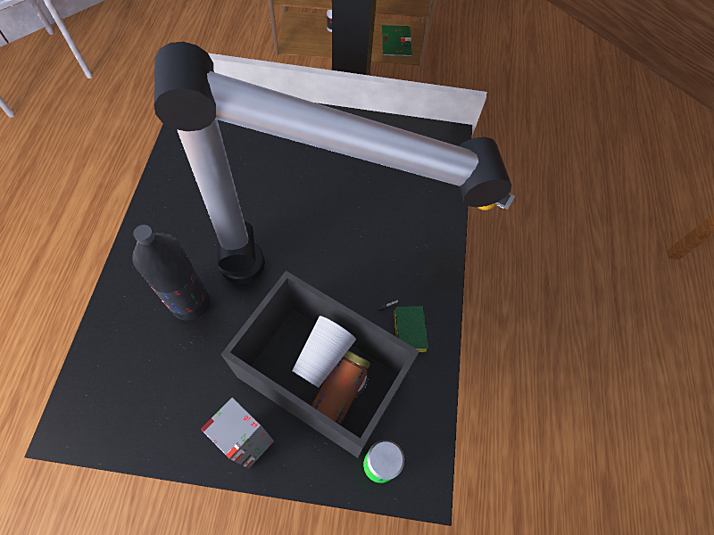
As for the box @ (237, 433) and point (109, 221), the farther away is point (109, 221).
Looking through the camera, the can @ (384, 461) is about 873 millimetres away.
Between point (347, 311) and the can @ (384, 461), the distance is 274 millimetres.
The photo places the cup @ (322, 350) at a depth of 917 millimetres.
